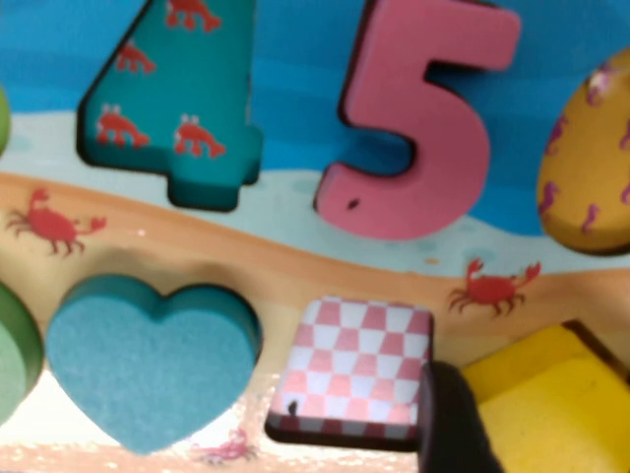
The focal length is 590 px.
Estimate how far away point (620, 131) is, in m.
0.11
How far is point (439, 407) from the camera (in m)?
0.09
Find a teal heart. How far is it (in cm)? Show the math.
Location: (149, 360)
Endpoints: (87, 281), (220, 414)
Span in the image = sqrt((220 - 87)^2 + (414 - 281)^2) = 188 px
Actual span: about 3.5 cm
Depth = focal length * actual span / span in the image = 590 * 3.5 / 188 = 11.0 cm
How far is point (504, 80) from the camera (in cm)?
9.9
